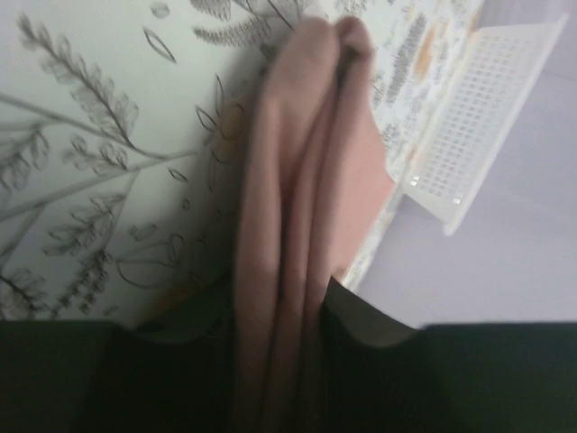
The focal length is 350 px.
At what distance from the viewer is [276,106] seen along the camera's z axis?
0.319 feet

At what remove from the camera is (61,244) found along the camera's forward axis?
0.219 feet

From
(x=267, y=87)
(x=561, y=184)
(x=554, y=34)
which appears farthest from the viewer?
(x=561, y=184)

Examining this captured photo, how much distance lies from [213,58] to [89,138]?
0.034 meters

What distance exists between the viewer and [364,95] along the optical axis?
0.371ft

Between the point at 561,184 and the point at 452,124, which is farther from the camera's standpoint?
the point at 561,184

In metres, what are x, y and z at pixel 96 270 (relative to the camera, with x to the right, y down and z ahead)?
(-0.041, 0.011, 0.078)

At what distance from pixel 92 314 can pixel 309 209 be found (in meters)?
0.063

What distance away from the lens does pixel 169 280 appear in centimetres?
10.5

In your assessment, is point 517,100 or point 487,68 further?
point 487,68

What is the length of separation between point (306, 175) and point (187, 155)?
36mm

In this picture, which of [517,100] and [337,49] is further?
[517,100]

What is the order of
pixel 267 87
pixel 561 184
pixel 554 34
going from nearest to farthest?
pixel 267 87 → pixel 554 34 → pixel 561 184

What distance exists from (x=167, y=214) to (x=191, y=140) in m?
0.020

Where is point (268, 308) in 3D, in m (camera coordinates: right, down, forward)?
(-0.004, 0.025, 0.100)

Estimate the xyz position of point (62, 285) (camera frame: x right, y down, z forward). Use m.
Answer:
(-0.044, 0.013, 0.071)

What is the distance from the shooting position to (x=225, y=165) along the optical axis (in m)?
0.104

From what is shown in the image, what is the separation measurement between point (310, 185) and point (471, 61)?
575 millimetres

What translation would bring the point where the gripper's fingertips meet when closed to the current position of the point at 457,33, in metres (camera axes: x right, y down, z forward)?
(0.202, -0.229, 0.248)

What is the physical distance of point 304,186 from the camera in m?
0.105

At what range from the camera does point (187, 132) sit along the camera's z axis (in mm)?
83

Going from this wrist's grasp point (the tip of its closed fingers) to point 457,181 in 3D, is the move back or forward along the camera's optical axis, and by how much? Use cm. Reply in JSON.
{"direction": "forward", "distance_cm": 39.2}

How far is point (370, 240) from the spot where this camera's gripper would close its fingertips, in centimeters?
46.0

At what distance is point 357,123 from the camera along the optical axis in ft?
0.361

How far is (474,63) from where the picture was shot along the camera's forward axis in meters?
0.540

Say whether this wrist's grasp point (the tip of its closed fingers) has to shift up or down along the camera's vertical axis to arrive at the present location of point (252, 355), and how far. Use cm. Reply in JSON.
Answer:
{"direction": "down", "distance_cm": 2.0}

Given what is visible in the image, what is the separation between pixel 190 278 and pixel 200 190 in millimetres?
33
